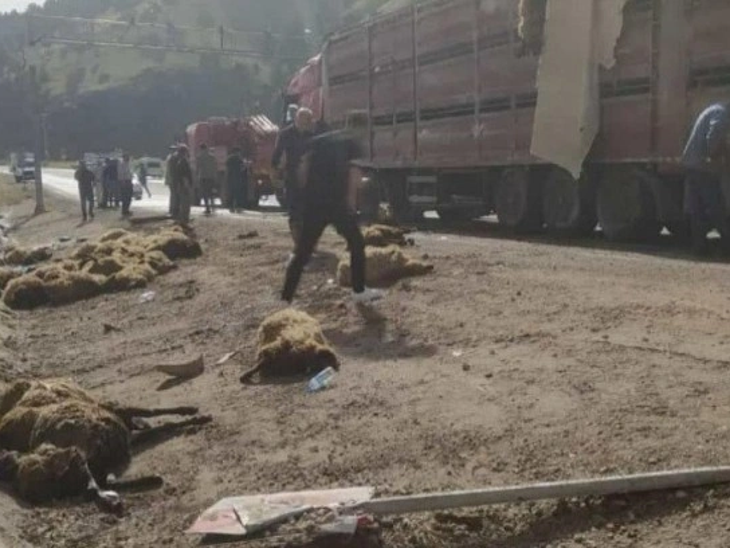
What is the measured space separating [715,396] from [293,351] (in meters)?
3.21

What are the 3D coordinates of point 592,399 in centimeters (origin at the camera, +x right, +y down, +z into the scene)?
(116, 64, 621)

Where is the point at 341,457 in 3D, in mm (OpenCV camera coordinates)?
(-118, 921, 6137)

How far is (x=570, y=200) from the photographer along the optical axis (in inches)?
664

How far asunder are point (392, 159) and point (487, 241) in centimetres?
574

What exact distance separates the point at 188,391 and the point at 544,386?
303 centimetres

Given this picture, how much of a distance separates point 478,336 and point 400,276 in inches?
121

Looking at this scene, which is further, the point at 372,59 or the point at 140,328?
the point at 372,59

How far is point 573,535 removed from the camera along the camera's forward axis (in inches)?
184

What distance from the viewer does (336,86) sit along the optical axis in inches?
974

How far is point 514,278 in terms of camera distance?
10816mm

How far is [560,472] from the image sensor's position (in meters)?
5.26

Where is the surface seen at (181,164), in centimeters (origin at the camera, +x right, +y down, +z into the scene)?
(-354, -211, 2365)

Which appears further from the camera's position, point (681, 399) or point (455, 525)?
point (681, 399)

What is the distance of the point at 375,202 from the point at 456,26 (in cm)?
577

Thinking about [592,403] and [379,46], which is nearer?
[592,403]

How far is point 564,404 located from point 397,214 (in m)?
17.3

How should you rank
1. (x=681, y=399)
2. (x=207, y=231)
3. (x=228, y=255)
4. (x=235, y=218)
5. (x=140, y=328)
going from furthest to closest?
(x=235, y=218) > (x=207, y=231) > (x=228, y=255) > (x=140, y=328) > (x=681, y=399)

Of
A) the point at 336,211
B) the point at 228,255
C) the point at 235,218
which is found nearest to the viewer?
the point at 336,211

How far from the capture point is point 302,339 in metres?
8.32

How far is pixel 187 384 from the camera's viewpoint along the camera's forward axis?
8939mm

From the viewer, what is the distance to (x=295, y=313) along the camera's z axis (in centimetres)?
883

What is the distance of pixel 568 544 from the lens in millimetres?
4605
